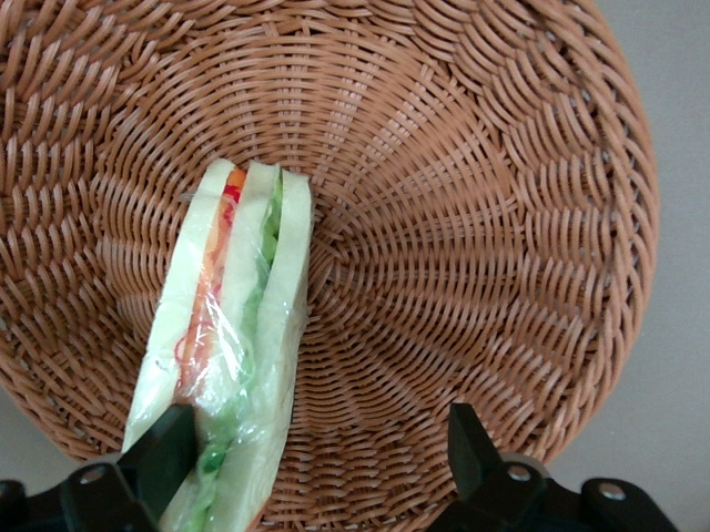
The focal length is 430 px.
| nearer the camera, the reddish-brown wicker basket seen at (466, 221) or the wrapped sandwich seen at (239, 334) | wrapped sandwich |
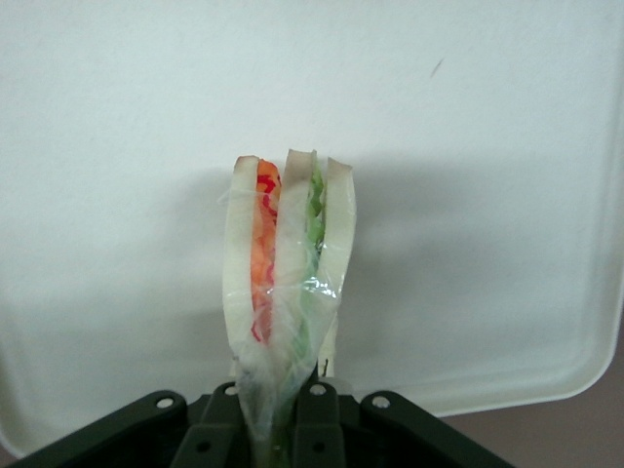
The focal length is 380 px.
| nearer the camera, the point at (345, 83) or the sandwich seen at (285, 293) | sandwich seen at (285, 293) |
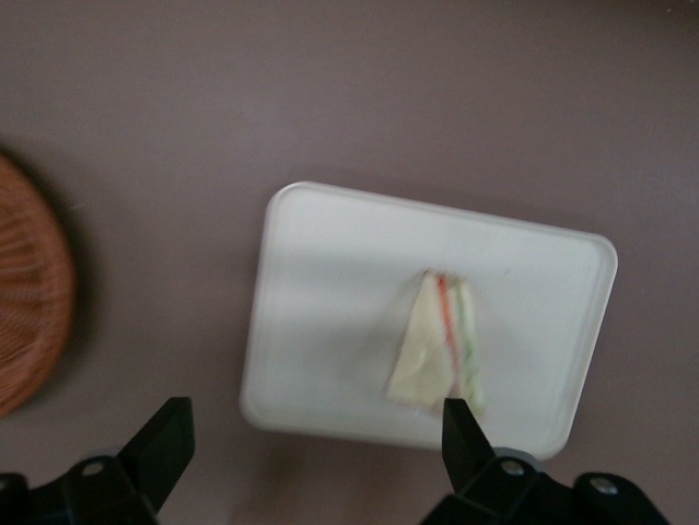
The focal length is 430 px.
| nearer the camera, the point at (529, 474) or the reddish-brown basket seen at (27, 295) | point at (529, 474) |
